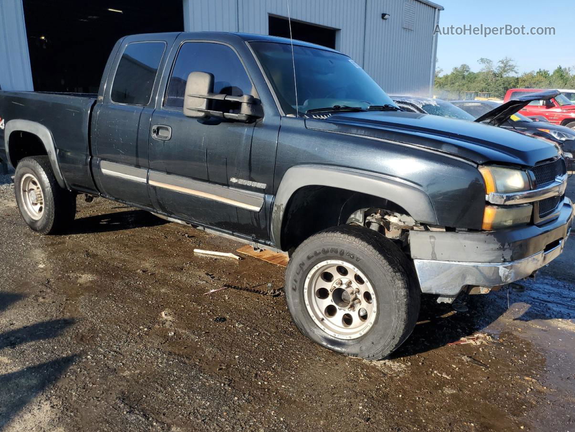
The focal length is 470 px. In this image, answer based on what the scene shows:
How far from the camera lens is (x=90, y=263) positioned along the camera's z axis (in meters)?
4.56

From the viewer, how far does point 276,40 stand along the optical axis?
3758 millimetres

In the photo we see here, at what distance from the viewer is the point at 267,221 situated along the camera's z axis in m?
3.30

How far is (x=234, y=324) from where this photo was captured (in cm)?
344

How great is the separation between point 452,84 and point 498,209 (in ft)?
266

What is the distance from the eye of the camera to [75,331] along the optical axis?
325 centimetres

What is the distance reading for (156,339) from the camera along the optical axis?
319 centimetres

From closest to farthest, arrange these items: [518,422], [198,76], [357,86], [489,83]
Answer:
[518,422] → [198,76] → [357,86] → [489,83]

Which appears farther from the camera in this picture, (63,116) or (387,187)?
(63,116)

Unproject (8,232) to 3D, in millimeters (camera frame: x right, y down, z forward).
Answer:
(-3246, 186, 5468)

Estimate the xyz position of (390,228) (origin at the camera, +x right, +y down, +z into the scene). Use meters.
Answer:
(0.69, 0.08, 3.18)

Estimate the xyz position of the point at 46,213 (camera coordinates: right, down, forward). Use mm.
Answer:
(-2609, -28, 5098)

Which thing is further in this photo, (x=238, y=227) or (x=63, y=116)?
(x=63, y=116)

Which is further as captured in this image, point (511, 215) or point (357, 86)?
point (357, 86)

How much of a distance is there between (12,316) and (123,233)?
2.17 m

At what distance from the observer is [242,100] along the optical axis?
10.5 feet

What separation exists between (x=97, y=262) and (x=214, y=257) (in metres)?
1.13

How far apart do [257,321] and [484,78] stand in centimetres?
6841

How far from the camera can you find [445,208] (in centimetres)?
260

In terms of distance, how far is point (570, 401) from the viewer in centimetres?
268

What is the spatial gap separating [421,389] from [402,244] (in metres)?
0.94

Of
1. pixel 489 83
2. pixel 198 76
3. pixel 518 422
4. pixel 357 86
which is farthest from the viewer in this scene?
pixel 489 83

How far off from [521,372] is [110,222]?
4.88 meters
